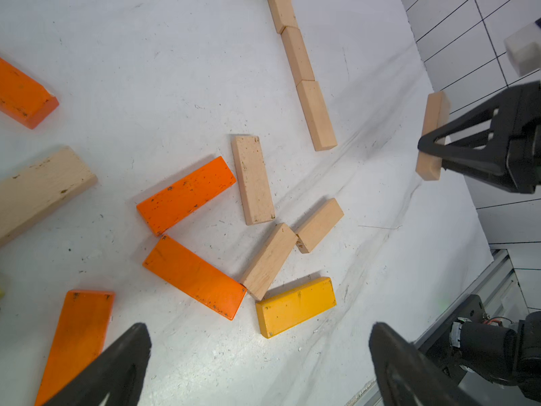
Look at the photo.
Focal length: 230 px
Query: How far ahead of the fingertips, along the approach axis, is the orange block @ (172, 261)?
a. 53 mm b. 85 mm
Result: b
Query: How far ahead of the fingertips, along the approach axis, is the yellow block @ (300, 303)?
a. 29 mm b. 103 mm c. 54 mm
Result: b
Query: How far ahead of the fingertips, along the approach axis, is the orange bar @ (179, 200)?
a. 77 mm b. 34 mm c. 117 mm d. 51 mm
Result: c
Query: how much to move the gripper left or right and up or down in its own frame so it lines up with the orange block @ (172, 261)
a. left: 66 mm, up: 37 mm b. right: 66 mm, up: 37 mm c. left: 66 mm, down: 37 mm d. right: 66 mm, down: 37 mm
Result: c
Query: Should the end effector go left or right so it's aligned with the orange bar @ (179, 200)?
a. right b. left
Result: b
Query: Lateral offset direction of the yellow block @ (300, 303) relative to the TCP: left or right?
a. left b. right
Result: b
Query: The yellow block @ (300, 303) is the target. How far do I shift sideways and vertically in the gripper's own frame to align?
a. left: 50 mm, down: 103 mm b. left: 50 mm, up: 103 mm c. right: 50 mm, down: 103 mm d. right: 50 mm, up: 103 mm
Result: c
